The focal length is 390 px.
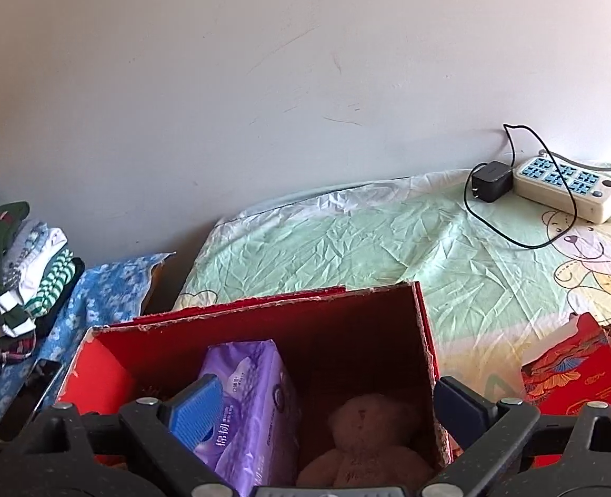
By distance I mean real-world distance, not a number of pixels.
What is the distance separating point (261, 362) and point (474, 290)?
263 mm

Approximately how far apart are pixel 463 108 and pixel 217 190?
44.2 centimetres

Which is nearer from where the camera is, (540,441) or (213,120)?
(540,441)

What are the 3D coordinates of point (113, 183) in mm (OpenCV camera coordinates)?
(-375, -132, 701)

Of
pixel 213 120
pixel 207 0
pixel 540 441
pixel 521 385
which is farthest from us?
pixel 213 120

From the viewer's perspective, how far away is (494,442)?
65mm

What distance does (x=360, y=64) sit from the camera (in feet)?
1.789

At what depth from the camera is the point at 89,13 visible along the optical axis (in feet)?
1.675

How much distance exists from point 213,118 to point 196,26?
0.530 ft

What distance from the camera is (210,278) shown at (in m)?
0.564

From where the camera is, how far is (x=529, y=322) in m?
0.352

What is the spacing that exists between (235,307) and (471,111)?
490 millimetres

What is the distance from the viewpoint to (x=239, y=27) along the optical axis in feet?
1.732

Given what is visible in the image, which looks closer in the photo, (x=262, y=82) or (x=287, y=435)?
(x=287, y=435)

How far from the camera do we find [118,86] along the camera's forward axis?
23.25 inches

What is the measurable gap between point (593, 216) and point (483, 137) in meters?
0.227

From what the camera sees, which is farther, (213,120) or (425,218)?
(213,120)

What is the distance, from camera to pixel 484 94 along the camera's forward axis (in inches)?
21.32

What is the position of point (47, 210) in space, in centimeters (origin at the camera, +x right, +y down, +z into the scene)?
(-58.3, -9.9, 74.9)

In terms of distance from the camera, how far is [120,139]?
0.648 meters

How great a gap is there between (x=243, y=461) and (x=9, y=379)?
59.1 centimetres

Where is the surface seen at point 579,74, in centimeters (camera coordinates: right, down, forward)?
(44.0, -30.2, 48.5)

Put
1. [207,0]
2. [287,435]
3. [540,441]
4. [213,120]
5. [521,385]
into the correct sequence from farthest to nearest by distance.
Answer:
[213,120] → [207,0] → [521,385] → [287,435] → [540,441]
